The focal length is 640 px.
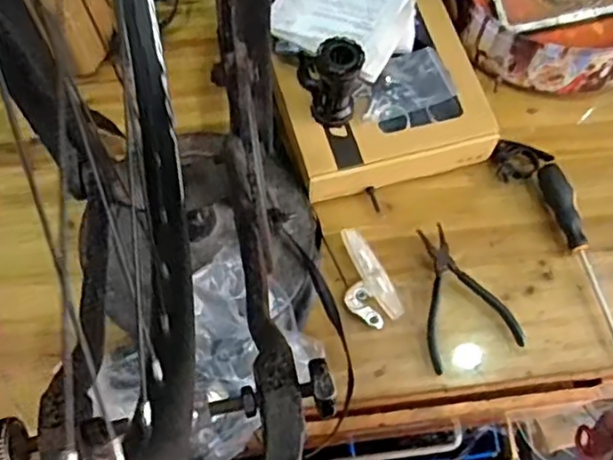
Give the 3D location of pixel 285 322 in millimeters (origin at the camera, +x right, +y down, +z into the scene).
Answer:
(-20, 95, 638)

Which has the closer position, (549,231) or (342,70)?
(342,70)

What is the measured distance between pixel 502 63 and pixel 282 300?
40.4 centimetres

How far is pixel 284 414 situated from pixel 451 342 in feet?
1.39

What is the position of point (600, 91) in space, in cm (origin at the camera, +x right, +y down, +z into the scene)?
(36.1, -16.8, 78.5)

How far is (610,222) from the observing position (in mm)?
791

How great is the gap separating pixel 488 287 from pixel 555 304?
0.08 meters

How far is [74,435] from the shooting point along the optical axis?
0.28 metres

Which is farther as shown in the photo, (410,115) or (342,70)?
(410,115)

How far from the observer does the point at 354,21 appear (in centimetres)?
68.9

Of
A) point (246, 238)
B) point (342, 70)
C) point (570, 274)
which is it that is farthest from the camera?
point (570, 274)

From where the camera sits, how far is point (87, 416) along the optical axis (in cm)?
29.7

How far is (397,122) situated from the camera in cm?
72.6

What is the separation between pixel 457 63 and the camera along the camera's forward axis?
736mm

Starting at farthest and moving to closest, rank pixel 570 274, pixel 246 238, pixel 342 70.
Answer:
pixel 570 274
pixel 342 70
pixel 246 238

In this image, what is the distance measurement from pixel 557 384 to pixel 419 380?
0.16 metres

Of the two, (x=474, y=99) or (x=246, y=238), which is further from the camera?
(x=474, y=99)

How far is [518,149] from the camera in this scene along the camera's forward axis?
753mm

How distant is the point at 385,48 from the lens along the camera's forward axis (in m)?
0.70

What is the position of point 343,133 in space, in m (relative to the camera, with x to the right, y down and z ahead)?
(0.043, -0.104, 0.706)

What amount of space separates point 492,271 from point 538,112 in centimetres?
22.2

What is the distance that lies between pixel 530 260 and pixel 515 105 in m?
0.20

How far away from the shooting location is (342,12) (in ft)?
2.31
